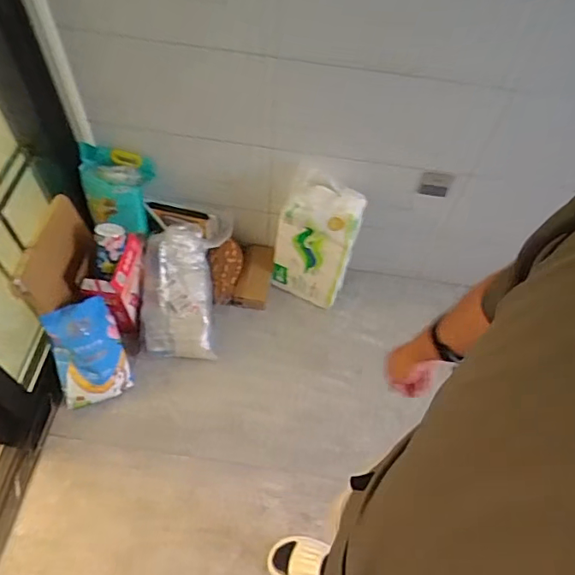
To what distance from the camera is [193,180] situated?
1746 millimetres

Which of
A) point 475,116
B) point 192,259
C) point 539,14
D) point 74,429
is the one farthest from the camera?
point 192,259

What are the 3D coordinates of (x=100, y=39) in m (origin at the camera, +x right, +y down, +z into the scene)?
(-0.518, -0.686, 1.394)

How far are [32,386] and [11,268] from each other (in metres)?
0.399

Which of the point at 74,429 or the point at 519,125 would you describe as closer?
the point at 519,125

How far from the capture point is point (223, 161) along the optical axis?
1.678 m

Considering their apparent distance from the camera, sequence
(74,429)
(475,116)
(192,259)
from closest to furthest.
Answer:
1. (475,116)
2. (74,429)
3. (192,259)

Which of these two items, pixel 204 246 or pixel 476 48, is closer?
pixel 476 48

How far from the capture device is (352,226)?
63.30 inches

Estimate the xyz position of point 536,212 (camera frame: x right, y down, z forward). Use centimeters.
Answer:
(82.6, -24.8, 166.6)

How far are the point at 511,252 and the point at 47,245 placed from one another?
1.609 metres

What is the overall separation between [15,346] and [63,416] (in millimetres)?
302

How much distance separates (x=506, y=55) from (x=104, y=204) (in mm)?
1282

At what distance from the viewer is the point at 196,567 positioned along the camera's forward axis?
1.470 m

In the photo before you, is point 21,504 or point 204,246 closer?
point 21,504

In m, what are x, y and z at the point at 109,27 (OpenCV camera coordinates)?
(-0.476, -0.697, 1.350)

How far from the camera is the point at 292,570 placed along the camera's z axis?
146.5 centimetres

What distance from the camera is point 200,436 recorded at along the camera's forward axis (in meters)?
1.662

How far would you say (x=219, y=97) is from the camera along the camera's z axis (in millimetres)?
1471

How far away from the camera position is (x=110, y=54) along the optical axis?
1.437 metres

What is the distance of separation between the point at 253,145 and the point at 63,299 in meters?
0.771

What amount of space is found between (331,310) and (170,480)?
0.830 meters

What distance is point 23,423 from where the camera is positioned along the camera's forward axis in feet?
4.915
